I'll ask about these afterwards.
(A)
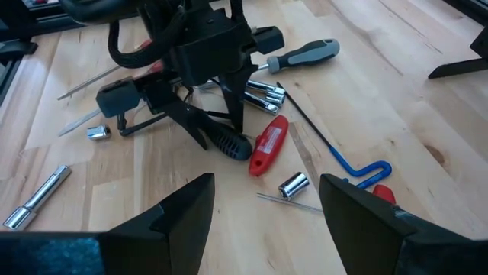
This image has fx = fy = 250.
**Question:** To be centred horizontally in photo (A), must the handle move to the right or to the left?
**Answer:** Left.

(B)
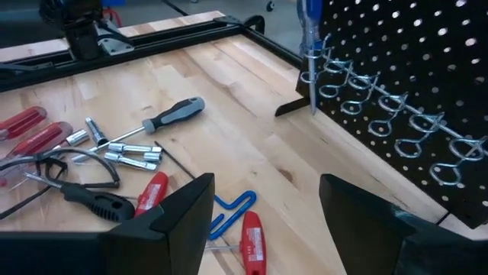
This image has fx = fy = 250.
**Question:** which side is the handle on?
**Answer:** Left.

